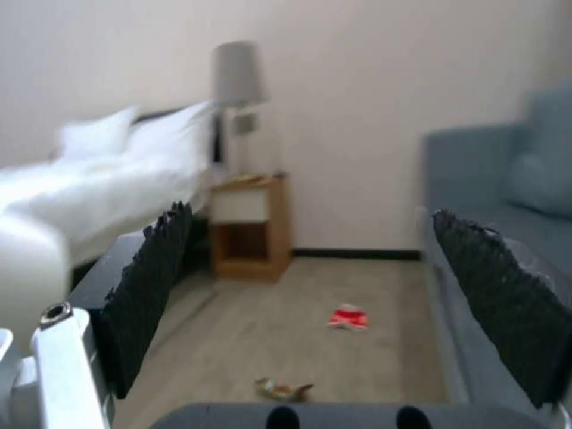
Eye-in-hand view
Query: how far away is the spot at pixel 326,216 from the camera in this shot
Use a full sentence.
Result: The camera sees the spot at pixel 326,216 at a depth of 193.0 centimetres.
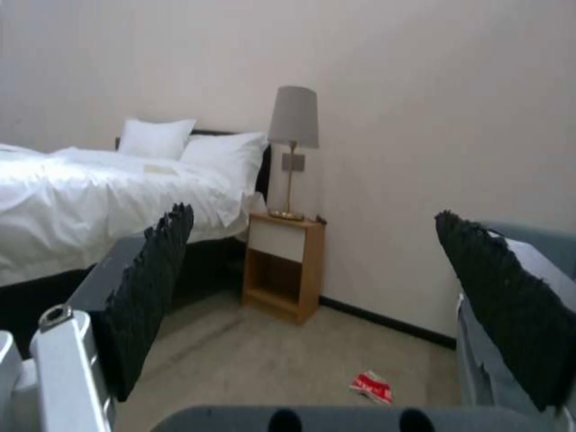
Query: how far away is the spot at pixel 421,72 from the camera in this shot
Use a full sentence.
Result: The camera sees the spot at pixel 421,72 at a depth of 173.7 centimetres.
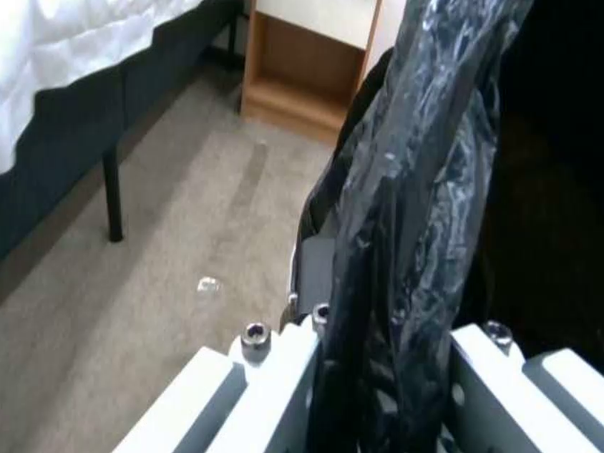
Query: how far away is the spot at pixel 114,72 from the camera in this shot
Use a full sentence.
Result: The camera sees the spot at pixel 114,72 at a depth of 56.1 centimetres.
